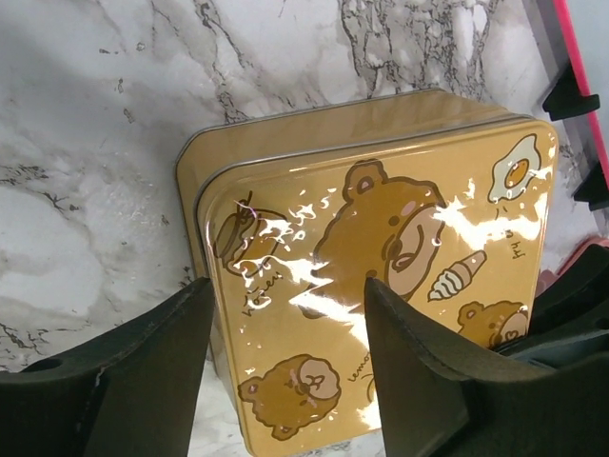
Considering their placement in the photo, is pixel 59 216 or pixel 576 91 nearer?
pixel 59 216

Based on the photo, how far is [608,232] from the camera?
1.662 ft

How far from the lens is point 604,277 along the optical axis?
265 millimetres

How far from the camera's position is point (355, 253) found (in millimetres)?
189

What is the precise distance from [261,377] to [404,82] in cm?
18.3

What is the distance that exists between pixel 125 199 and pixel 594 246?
11.77 inches

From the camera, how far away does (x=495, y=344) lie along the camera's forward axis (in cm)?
25.1

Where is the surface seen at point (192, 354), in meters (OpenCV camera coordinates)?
(-0.032, 0.036, 0.117)

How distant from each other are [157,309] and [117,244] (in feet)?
0.350

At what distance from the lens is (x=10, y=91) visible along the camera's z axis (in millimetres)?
152

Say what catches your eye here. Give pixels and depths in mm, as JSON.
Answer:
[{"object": "lid", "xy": [375, 257], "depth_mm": 194}]

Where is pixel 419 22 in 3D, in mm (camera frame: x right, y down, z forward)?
(63, -113, 226)

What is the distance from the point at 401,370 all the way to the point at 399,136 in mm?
116

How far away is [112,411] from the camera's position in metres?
0.069

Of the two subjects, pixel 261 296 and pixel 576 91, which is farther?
pixel 576 91

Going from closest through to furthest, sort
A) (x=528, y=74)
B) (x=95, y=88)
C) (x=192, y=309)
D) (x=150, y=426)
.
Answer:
(x=150, y=426)
(x=192, y=309)
(x=95, y=88)
(x=528, y=74)

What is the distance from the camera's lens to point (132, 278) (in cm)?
21.3

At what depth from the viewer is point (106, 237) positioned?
7.71 inches
